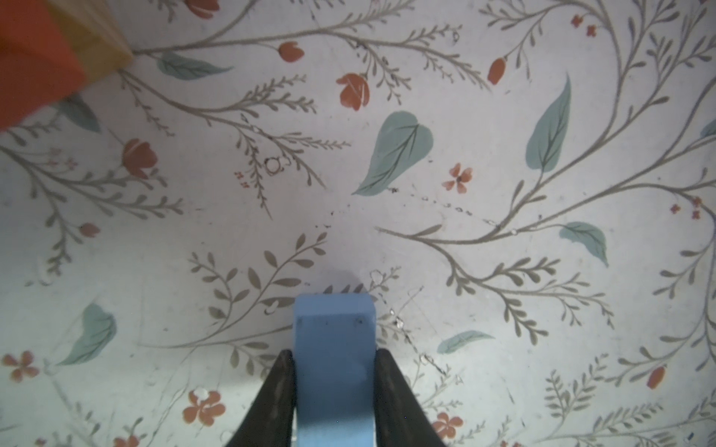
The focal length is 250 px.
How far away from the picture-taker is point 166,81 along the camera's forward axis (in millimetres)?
84

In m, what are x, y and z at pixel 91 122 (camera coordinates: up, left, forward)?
(0.031, 0.082, 0.084)

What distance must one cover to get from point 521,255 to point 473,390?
2.36 inches

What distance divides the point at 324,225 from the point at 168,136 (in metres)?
0.061

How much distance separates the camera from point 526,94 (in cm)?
9.3

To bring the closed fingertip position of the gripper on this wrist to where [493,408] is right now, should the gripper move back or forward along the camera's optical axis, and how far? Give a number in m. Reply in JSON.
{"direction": "forward", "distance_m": 0.020}

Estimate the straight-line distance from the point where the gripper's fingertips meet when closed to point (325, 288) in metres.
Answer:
0.027

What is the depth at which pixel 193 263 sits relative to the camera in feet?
0.309

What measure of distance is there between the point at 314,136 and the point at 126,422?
0.430 ft

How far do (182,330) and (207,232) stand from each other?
1.51 inches

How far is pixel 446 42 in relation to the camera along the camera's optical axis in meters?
0.089

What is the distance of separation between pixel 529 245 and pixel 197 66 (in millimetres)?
139

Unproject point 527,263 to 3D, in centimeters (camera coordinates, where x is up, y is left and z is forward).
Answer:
(-1.6, -7.9, 10.4)

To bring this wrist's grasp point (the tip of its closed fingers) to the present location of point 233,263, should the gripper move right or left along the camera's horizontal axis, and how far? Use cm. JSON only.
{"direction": "left", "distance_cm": 3.8}

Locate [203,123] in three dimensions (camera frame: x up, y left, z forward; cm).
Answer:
(3.1, 4.6, 8.7)

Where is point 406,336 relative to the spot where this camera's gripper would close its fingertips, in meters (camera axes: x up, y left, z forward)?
(0.006, -0.029, 0.011)

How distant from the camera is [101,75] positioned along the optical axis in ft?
0.265

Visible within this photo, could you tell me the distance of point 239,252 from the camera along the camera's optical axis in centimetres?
9.5

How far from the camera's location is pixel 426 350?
4.22 inches

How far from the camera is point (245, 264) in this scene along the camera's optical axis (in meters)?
0.096

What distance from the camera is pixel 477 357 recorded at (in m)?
0.109

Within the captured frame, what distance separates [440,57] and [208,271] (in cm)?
11.2
